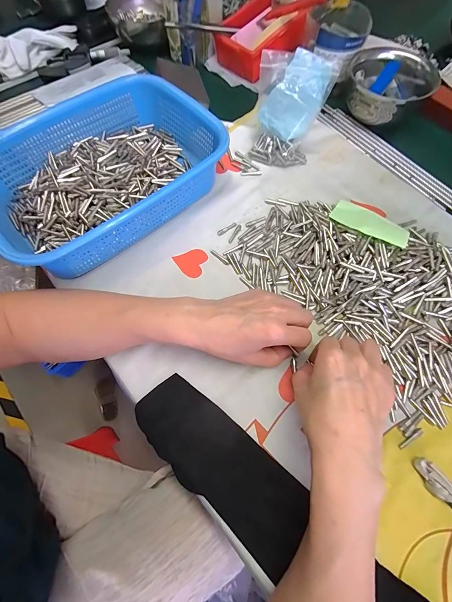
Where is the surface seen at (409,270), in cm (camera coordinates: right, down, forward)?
(21.3, -3.5, 33.5)

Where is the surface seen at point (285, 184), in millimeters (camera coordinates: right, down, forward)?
(85, -165, 408)

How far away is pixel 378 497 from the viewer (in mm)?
194

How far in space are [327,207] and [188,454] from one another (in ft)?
1.116

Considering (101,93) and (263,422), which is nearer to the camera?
(263,422)

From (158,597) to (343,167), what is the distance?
0.579 m

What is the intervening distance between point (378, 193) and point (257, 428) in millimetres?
353

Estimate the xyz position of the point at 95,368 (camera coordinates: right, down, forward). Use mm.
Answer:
(-458, 237, 1016)

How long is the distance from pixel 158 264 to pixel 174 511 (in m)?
0.297

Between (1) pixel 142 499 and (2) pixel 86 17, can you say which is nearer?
(1) pixel 142 499

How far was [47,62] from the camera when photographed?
0.520 metres

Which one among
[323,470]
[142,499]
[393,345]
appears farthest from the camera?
[142,499]

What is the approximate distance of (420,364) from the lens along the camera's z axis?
0.295 metres

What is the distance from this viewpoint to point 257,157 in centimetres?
42.4

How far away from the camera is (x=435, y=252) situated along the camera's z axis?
34.4 centimetres

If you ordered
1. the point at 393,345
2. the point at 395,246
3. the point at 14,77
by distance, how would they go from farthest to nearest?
the point at 14,77 → the point at 395,246 → the point at 393,345

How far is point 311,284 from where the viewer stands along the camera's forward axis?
0.339 metres

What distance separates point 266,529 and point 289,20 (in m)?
0.679

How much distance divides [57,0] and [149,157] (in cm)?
46.8

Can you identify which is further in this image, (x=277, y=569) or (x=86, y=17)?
(x=86, y=17)

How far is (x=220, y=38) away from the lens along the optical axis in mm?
477

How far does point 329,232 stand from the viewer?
35.2 cm

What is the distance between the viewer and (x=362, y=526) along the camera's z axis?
0.615 ft
